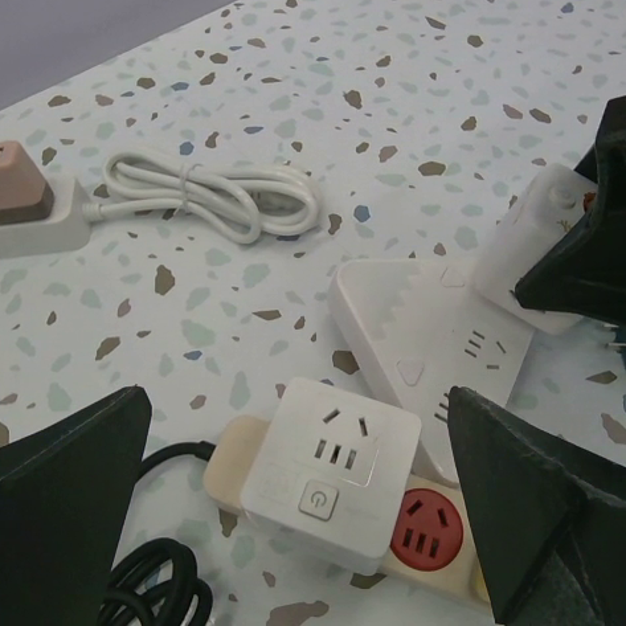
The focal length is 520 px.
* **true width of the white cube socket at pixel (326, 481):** 2.3 inches
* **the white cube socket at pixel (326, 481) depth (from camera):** 7.8 inches
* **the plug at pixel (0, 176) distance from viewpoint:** 12.3 inches
